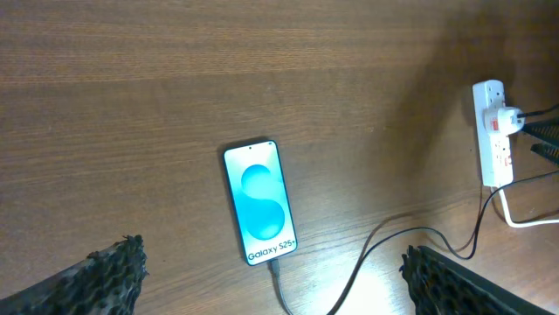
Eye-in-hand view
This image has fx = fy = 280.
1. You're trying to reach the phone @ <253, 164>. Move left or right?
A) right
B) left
B)
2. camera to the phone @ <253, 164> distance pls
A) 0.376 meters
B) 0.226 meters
A)
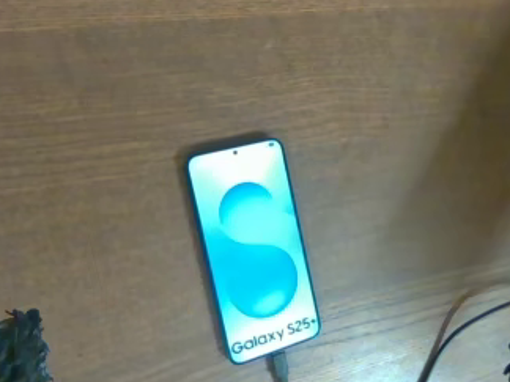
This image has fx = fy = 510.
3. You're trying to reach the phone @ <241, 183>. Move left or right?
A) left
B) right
A)
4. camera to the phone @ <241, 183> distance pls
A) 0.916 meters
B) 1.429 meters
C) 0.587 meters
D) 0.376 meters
D)
